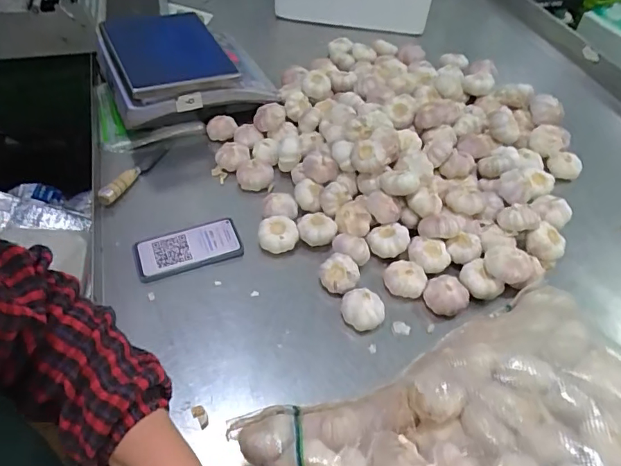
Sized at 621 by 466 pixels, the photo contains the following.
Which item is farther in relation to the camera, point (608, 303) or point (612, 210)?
point (612, 210)

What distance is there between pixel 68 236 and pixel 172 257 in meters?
0.384

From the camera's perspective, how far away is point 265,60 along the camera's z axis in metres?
1.223

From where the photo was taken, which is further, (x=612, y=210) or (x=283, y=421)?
(x=612, y=210)

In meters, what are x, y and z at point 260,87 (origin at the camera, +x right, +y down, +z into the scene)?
(-0.096, -0.276, 0.912)

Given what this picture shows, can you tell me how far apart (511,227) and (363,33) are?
0.651 metres

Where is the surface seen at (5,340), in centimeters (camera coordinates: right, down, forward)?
(-20.6, 7.2, 31.2)

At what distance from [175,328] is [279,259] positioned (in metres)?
0.189

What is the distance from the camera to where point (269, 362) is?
24.59 inches

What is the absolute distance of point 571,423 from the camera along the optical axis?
1.636 feet

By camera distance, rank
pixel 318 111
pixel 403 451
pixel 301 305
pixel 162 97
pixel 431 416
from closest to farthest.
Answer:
pixel 403 451 → pixel 431 416 → pixel 301 305 → pixel 162 97 → pixel 318 111

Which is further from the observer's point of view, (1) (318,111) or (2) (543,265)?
(1) (318,111)

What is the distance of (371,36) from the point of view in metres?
1.187

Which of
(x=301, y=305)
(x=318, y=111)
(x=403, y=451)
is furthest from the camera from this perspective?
(x=318, y=111)

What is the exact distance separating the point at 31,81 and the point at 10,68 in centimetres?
4.5

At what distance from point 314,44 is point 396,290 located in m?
0.749

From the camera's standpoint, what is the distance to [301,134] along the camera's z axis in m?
0.876

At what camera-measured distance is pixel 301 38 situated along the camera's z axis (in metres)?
1.181

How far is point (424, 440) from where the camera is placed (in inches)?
20.88

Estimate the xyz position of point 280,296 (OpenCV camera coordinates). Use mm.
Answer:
(-45, 92, 701)

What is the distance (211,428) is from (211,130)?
1.724 feet

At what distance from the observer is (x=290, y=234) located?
2.390 ft

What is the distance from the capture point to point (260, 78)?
3.077 ft
